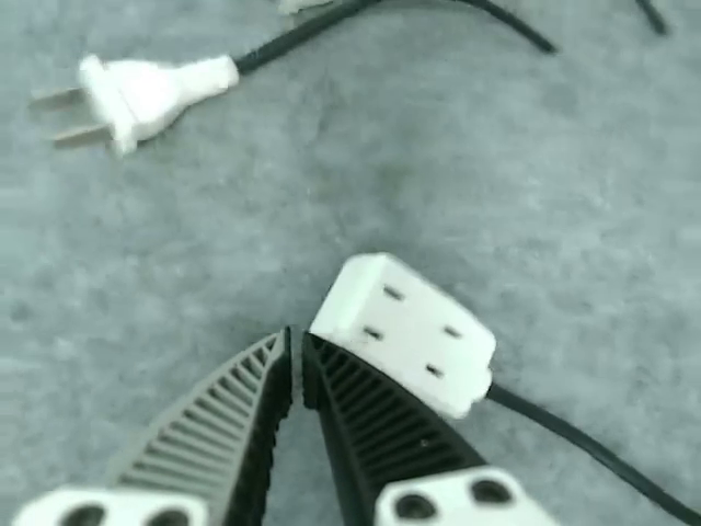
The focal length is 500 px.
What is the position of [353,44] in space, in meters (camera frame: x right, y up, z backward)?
(0.004, 0.059, -0.139)

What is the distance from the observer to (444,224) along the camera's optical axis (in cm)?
14.5

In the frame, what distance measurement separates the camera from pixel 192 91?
0.12 m

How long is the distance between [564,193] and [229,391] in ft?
0.39

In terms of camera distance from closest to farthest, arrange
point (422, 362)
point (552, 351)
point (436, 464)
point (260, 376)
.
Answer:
point (436, 464) < point (260, 376) < point (422, 362) < point (552, 351)

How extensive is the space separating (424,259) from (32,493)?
0.11 metres

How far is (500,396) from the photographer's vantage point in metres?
0.15

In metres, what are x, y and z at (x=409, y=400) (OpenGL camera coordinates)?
(0.014, -0.028, -0.098)

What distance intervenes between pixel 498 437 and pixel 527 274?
0.05m

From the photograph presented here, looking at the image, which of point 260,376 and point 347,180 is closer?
point 260,376

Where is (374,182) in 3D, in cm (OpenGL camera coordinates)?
(1.0, 2.1, -13.9)

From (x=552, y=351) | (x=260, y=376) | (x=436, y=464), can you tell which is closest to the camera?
(x=436, y=464)

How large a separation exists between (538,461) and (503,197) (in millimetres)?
81

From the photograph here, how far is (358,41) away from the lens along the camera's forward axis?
0.458ft

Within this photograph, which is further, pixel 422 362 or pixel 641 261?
pixel 641 261

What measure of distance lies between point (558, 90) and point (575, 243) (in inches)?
1.88

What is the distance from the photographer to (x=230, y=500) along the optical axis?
0.244ft

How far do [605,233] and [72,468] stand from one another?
0.16 meters

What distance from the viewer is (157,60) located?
0.13 m

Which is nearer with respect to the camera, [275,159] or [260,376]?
[260,376]

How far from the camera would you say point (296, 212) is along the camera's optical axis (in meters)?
0.13

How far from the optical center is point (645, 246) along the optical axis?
16.3cm

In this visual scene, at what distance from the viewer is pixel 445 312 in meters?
0.13
